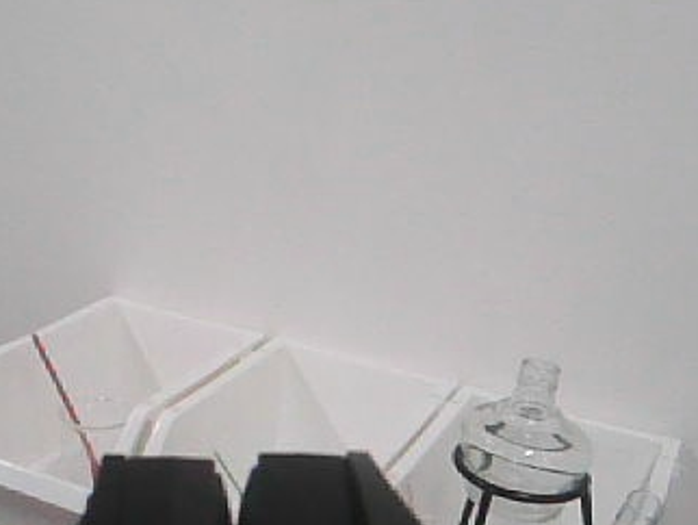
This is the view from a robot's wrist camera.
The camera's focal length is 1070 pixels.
Would you say point x=24, y=504 or point x=198, y=189 is farther from the camera?
[A] point x=24, y=504
[B] point x=198, y=189
Answer: B
How far is point x=198, y=189 to point x=269, y=224?
[A] 3.6 centimetres
[B] 6.9 centimetres
[C] 13.0 centimetres
Answer: B
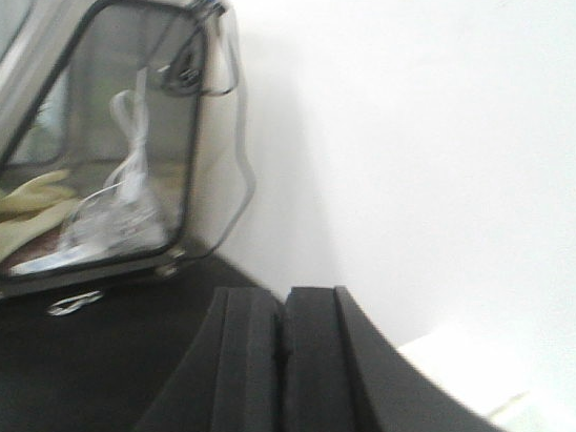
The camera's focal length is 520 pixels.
Would you say point x=66, y=2 or point x=356, y=181 is farther from the camera?
[A] point x=356, y=181
[B] point x=66, y=2
Answer: A
How far is point x=50, y=78 to point x=299, y=107?
[A] 166.4 centimetres
[B] 23.0 centimetres
[C] 44.4 centimetres
[D] 86.0 centimetres
Answer: C
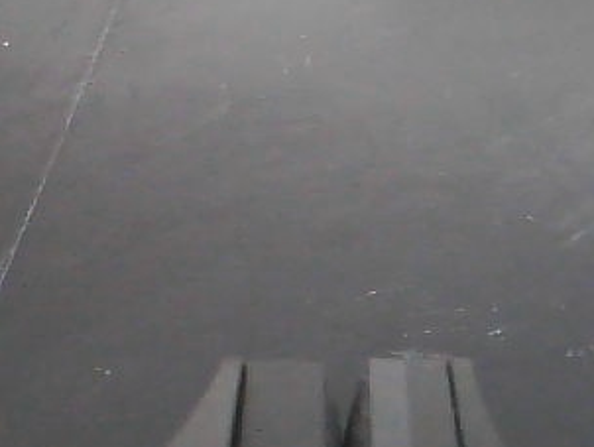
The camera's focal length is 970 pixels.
Would you say point x=229, y=280 or point x=144, y=168 is farther from the camera?
[A] point x=229, y=280
[B] point x=144, y=168
Answer: B
How far is point x=144, y=168 to point x=327, y=83?
[A] 17.6 centimetres
[B] 9.4 centimetres
Answer: B
